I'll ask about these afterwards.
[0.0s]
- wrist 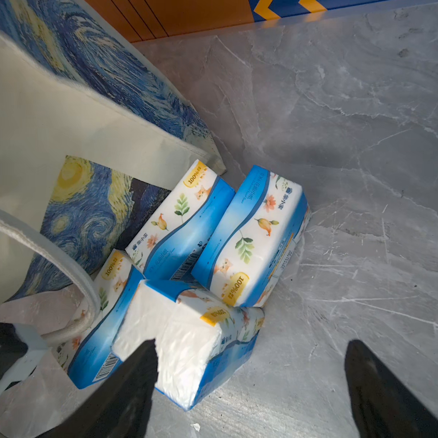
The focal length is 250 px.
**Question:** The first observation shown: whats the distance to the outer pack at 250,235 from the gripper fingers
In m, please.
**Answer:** roughly 0.158 m

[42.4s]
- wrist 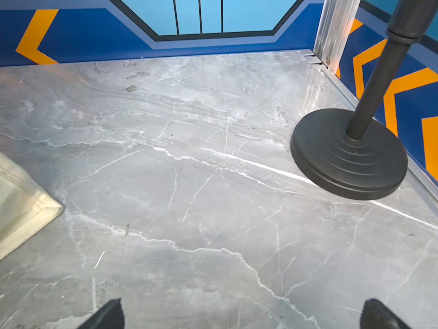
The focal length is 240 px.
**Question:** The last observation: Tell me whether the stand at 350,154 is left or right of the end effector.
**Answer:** right

